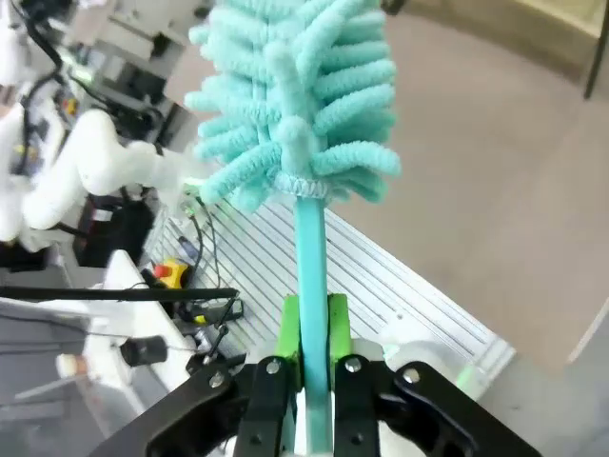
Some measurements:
Depth to the spot at pixel 322,427, please.
The camera is 120 millimetres from the spot at pixel 322,427.
In this picture, how far from the camera is the spot at pixel 170,188?
897 millimetres.
Depth comparison between the spot at pixel 583,156 and the spot at pixel 278,314: which is farther?
The spot at pixel 278,314 is the more distant one.
Which is farther out, the spot at pixel 46,97 or the spot at pixel 181,189?
Farther: the spot at pixel 46,97
What's the range from the camera to the spot at pixel 280,367?
103 millimetres, roughly.
